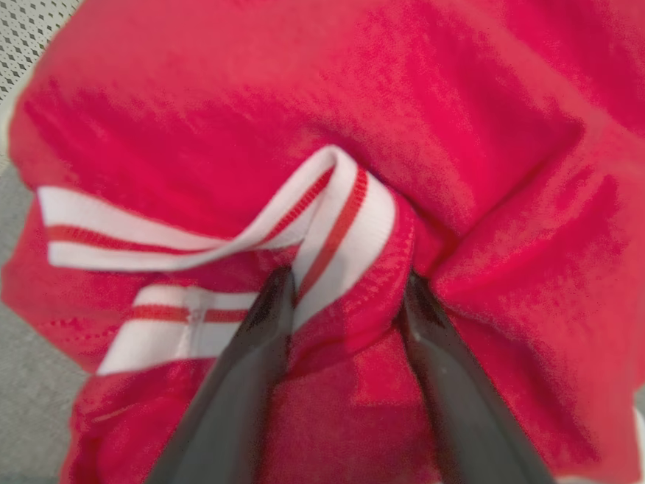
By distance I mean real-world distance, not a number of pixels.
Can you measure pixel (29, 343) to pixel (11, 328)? 8 mm.
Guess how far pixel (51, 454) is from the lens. 107 mm.
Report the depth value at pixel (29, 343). 115 mm.
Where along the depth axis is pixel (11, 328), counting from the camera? 117 mm.
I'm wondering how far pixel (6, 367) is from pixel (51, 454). 30 mm.
